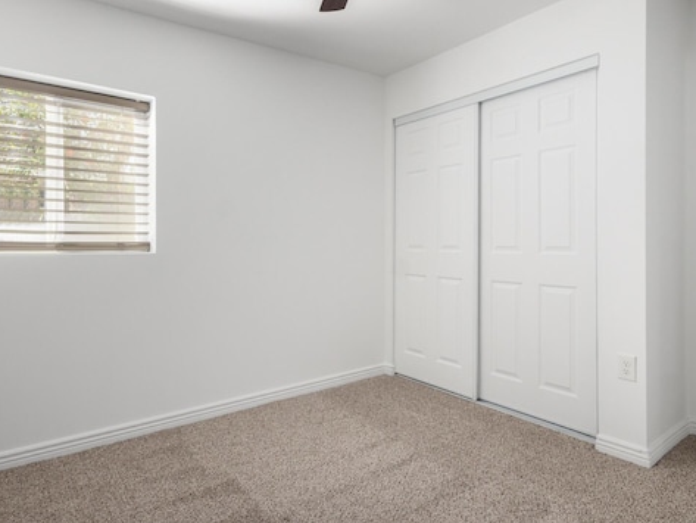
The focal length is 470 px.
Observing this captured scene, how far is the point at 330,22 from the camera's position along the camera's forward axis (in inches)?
107

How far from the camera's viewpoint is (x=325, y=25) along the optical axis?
108 inches

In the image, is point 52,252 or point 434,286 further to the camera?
point 434,286

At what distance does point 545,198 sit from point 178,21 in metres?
2.34

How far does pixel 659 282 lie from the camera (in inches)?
91.8

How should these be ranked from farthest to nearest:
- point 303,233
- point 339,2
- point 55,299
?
point 303,233
point 55,299
point 339,2

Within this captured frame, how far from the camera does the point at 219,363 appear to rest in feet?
9.60

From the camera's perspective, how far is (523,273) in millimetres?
2834

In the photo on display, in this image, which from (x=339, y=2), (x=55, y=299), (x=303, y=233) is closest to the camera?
(x=339, y=2)

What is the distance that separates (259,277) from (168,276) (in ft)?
1.91

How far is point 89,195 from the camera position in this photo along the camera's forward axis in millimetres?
2540

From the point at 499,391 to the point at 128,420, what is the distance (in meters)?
2.19

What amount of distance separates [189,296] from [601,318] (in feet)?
7.42

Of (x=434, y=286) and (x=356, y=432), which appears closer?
(x=356, y=432)

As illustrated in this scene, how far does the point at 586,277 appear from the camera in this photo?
8.30ft

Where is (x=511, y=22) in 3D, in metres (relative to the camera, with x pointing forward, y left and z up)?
(2.74, -0.97, 1.41)

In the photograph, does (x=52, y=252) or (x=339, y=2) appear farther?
(x=52, y=252)

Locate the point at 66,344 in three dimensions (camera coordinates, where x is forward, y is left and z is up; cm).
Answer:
(241, 143, -42)

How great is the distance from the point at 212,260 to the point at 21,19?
153cm

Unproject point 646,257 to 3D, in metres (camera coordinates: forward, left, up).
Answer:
(2.24, -1.41, 0.02)

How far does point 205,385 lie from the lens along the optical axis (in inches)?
113

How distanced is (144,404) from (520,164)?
2.57 meters

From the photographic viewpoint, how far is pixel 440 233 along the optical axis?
3.30 m
